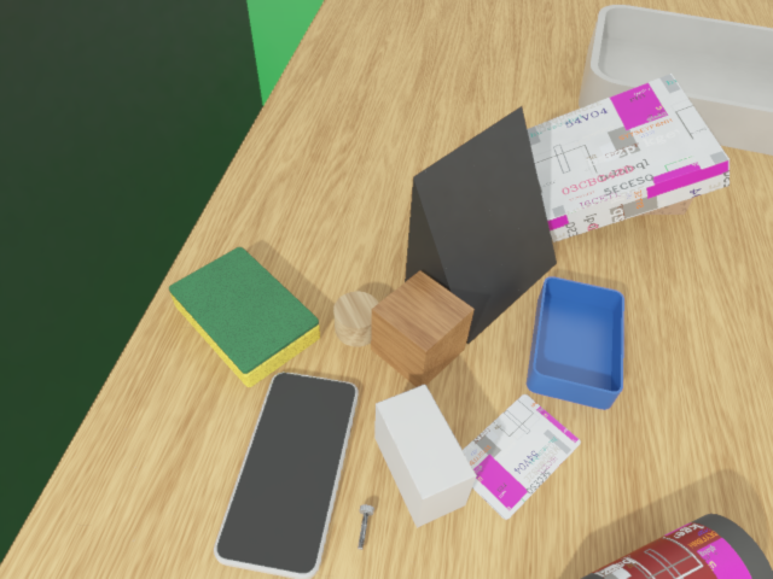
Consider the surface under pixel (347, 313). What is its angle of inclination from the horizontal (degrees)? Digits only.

0

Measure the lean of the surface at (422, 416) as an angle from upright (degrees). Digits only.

90

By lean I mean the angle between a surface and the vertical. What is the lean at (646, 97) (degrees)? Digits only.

64

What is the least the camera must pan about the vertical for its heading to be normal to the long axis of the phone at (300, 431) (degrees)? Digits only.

80

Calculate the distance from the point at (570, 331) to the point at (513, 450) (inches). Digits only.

5

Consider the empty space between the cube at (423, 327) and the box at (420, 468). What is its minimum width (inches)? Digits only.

1

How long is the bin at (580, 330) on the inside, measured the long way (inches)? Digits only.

4

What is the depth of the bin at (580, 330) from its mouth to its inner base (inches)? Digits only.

1

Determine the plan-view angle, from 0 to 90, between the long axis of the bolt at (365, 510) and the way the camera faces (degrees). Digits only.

7

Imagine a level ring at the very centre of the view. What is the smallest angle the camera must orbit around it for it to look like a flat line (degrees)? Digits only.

50

